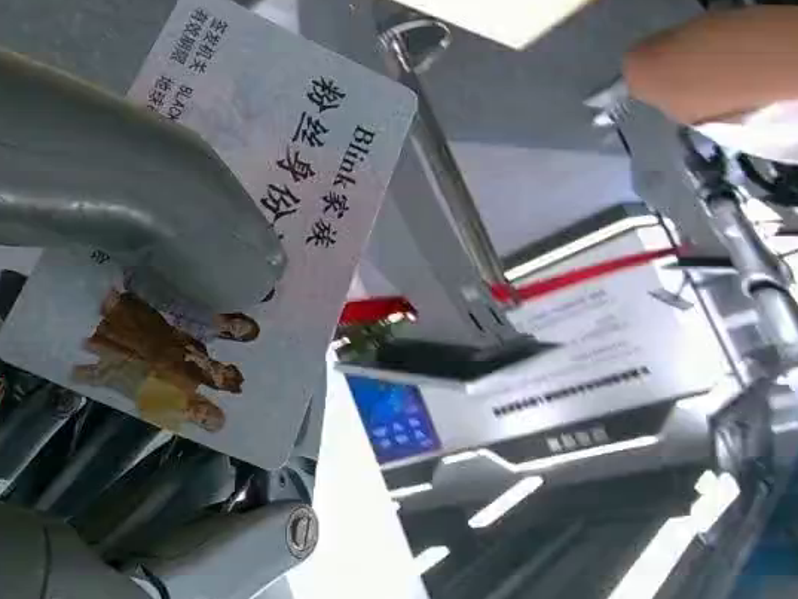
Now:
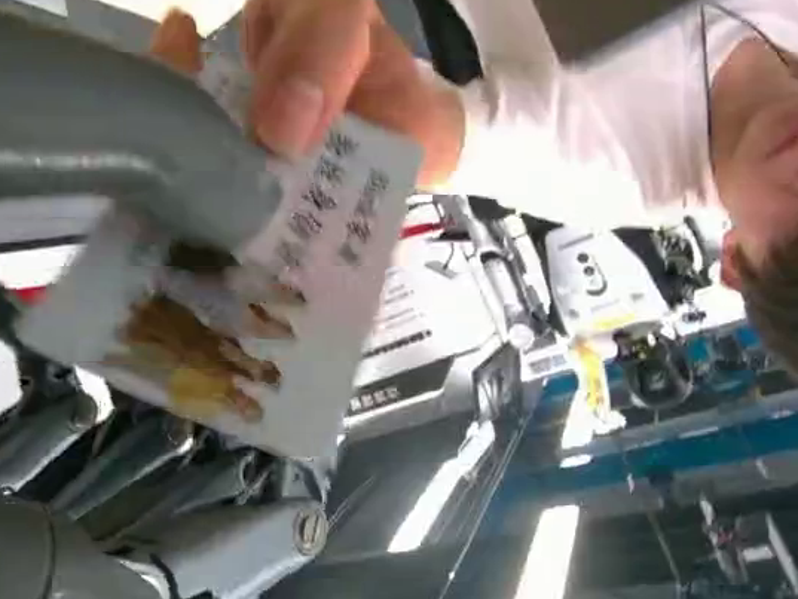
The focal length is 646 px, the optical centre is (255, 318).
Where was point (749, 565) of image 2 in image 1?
out of view
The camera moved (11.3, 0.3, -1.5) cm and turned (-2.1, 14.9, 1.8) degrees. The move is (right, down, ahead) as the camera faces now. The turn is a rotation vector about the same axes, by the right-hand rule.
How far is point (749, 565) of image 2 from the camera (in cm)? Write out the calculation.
Match in image 1: out of view, so can't triangulate
Estimated depth: about 140.4 cm
